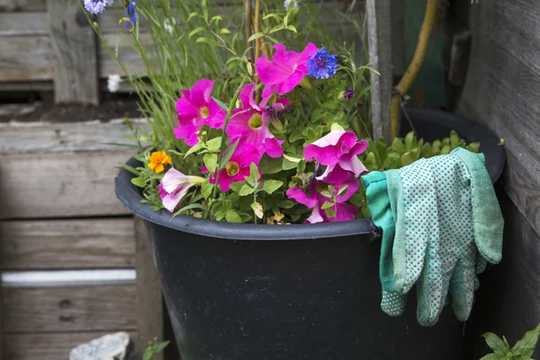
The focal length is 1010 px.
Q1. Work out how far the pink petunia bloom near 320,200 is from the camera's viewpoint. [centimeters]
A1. 118.2 centimeters from the camera.

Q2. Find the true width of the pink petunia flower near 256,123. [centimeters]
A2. I'd estimate 8.3 centimeters.

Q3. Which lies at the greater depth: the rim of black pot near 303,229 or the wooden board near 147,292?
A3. The wooden board is farther.

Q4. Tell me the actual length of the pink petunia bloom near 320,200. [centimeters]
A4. Roughly 8.3 centimeters.

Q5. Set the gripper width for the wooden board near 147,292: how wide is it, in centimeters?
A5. Maybe 3.5 centimeters.

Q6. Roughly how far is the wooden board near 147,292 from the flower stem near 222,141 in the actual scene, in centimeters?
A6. Just about 52.1 centimeters.

